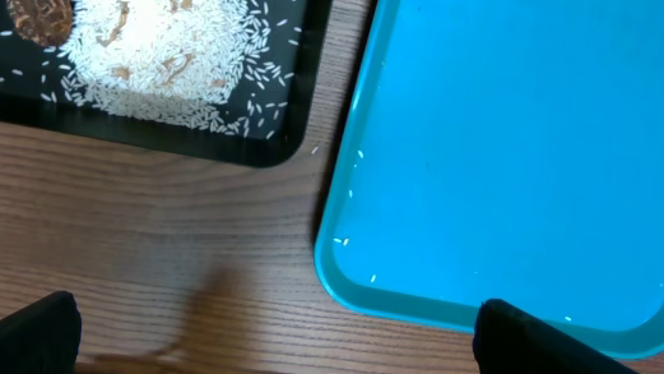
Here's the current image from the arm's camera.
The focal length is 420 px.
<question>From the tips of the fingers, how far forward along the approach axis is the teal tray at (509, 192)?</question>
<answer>About 18.6 cm</answer>
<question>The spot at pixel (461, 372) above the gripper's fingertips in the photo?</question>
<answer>No</answer>
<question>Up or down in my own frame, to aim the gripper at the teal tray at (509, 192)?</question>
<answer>Down</answer>
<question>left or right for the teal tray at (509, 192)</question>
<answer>Right</answer>
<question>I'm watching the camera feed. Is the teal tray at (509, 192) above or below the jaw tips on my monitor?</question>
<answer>Above</answer>
